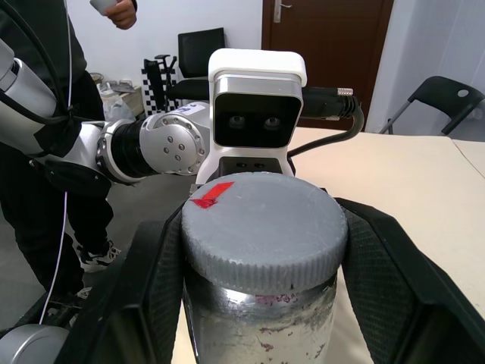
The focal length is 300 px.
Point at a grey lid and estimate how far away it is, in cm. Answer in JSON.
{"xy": [271, 235], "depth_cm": 8.0}
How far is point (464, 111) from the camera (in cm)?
104.7
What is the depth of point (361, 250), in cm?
8.0
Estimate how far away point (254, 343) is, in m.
0.082
